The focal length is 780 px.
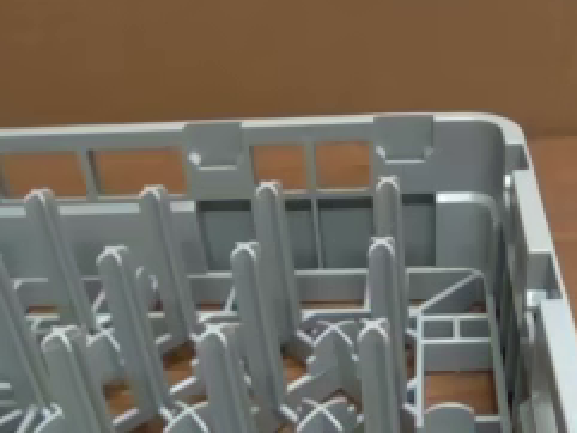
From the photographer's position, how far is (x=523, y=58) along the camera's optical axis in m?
0.574

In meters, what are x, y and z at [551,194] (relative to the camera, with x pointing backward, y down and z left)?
(-0.510, -0.015, -0.179)

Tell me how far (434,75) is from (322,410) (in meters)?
0.358

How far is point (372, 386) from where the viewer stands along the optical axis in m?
0.282

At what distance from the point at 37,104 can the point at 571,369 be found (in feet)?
1.847

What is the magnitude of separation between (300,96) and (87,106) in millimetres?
177

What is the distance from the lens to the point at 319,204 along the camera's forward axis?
0.410m

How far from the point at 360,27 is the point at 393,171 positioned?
0.228m

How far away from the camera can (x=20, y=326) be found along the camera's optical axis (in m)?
0.349

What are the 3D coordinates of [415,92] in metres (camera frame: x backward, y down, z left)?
(-0.604, -0.097, -0.100)

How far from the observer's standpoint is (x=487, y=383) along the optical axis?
0.349m

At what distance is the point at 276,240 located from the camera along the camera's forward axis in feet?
1.270

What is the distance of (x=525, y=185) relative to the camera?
30.4 cm

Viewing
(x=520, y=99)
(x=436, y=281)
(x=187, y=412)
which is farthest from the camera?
(x=520, y=99)

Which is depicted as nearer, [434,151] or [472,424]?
[472,424]

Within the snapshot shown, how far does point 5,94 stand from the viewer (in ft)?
2.219

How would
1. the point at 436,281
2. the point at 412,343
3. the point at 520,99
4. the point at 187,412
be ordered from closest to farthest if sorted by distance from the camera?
the point at 187,412 → the point at 412,343 → the point at 436,281 → the point at 520,99

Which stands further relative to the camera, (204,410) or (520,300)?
(204,410)

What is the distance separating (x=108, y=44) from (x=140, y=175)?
4.30 inches

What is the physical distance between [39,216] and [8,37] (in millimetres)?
296

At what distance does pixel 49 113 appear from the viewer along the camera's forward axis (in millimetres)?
678

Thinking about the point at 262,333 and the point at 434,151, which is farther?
the point at 434,151

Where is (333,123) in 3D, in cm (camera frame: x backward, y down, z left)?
(-38.5, -4.5, -2.4)
